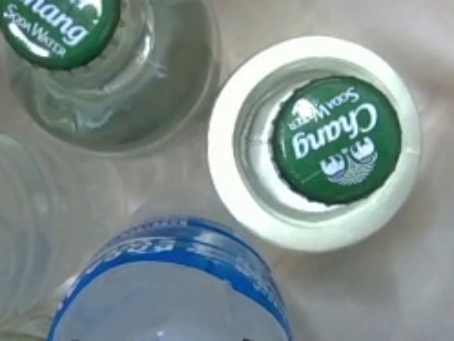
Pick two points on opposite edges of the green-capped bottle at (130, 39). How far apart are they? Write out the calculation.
Actual size ≈ 6.1 cm
Edge pixels: (2, 61), (215, 26)
Size in the image = √((215 - 2)² + (61 - 26)²) = 216 px
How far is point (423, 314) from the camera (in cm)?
18.8
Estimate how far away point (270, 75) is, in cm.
19.5
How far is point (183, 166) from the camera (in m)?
0.316
